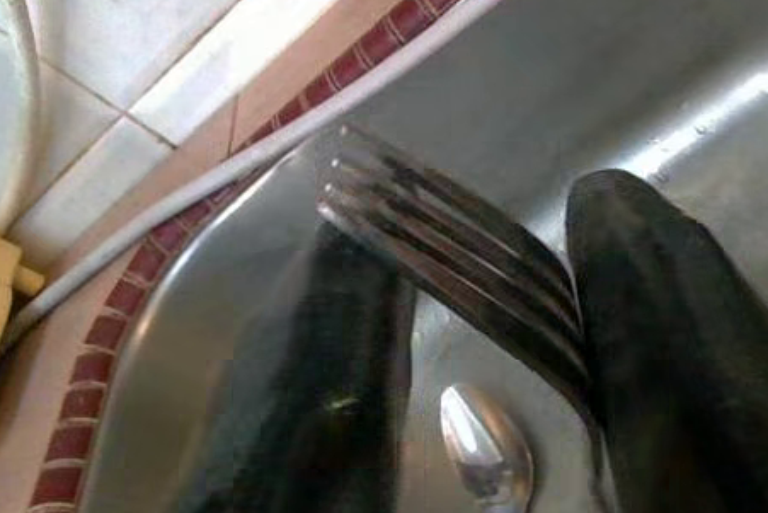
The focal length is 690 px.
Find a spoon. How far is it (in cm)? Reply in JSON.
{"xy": [487, 449], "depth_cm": 31.9}
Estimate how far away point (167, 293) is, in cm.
33.9
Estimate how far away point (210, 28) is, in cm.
37.3
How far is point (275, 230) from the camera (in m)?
0.338
